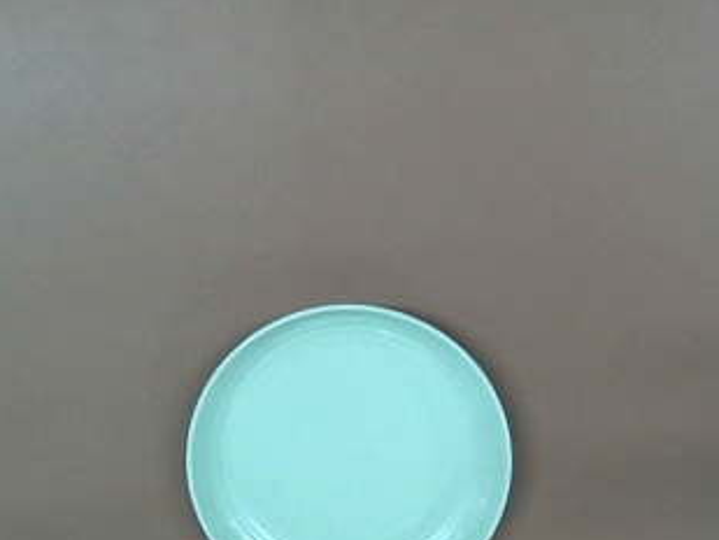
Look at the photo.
In the actual world, the surface at (247,205) is how far from the surface at (247,126) (centimeters)? Answer in JSON.
Answer: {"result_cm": 4.8}
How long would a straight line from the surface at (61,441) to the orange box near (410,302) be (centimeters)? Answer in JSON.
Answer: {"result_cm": null}
Q: distance between the surface at (189,245) and the surface at (559,408) (centimeters)? Answer in JSON.
Answer: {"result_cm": 25.2}
Estimate the camera's range to the green plate near (350,459). Report lengths in centimeters. Answer in JSON.
Answer: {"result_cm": 57.0}
